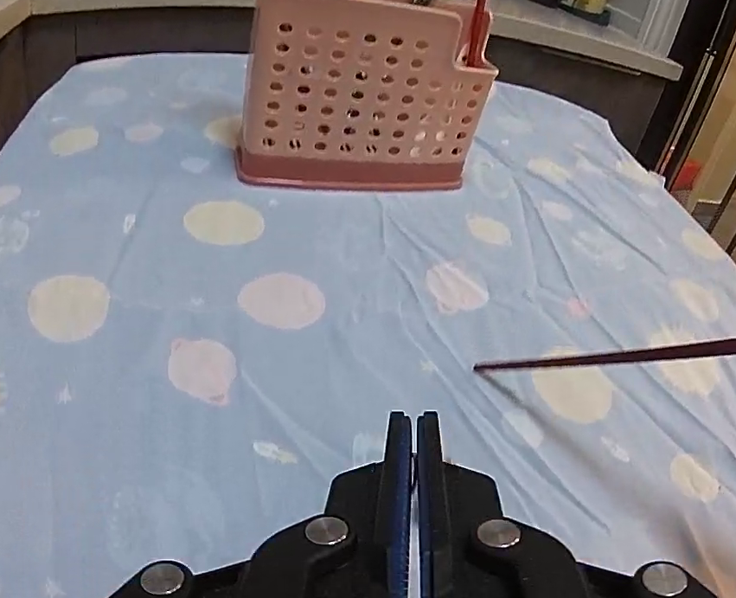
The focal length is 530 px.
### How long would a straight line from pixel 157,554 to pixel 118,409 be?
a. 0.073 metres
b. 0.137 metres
a.

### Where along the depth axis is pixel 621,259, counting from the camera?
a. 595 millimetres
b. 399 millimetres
b.

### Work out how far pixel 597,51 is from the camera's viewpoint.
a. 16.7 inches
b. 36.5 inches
b.

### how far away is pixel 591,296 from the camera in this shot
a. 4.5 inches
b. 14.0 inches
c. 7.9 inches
b.

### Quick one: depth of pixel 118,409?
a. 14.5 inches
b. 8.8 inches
b.

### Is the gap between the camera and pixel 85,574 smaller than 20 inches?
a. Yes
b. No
a.

